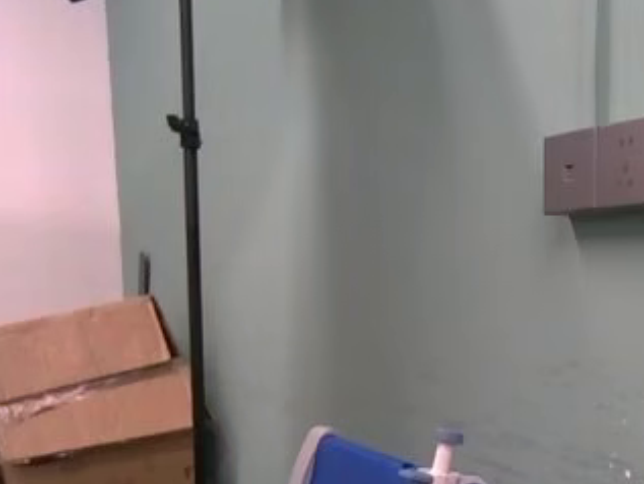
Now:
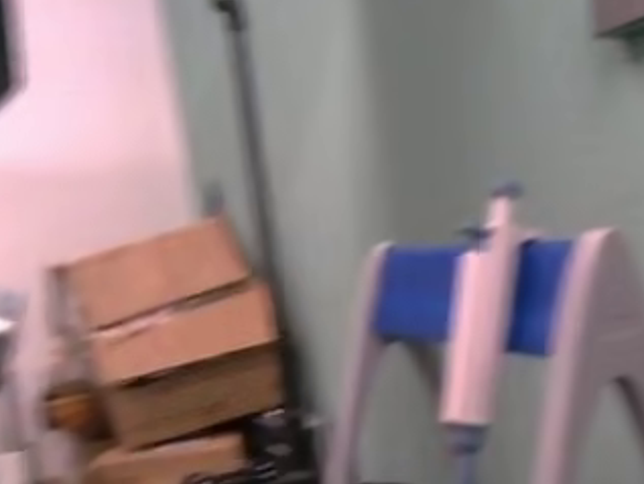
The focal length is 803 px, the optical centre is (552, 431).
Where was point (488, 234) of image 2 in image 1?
[427, 483]
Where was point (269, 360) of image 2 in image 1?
[184, 445]
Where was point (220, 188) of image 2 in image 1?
[152, 257]
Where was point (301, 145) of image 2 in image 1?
[242, 238]
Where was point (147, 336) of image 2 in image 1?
[56, 413]
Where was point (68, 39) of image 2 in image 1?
[7, 92]
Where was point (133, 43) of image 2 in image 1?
[76, 103]
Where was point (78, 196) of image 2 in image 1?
out of view
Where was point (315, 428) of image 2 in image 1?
out of view
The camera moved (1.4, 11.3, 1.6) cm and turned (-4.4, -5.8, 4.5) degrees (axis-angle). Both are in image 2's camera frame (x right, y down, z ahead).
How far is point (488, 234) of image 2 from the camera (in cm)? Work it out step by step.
Match in image 1: (427, 483)
Lens distortion: small
Corrected for the turn = (427, 483) rotated by (4.4, 5.8, -4.5) degrees = (511, 427)
Parallax in y = 427 − 234 = 193 px
Pixels from centre = 427 − 431 = -4 px
Depth = (focal length × move down − pixels from centre × move ahead) ÷ parallax = (803 × 11.3 − (-4) × 1.6) ÷ 193 = (9073.9 − (-6.4)) ÷ 193 = 9080.3 ÷ 193 = 47.0 cm
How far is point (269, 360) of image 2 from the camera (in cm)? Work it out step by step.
Match in image 1: (184, 445)
Lens distortion: small
Corrected for the turn = (184, 445) rotated by (4.4, 5.8, -4.5) degrees = (278, 409)
Parallax in y = 409 − 360 = 49 px
Pixels from centre = 409 − 431 = -22 px
Depth = (focal length × move down − pixels from centre × move ahead) ÷ parallax = (803 × 11.3 − (-22) × 1.6) ÷ 49 = (9073.9 − (-35.2)) ÷ 49 = 9109.1 ÷ 49 = 185.9 cm
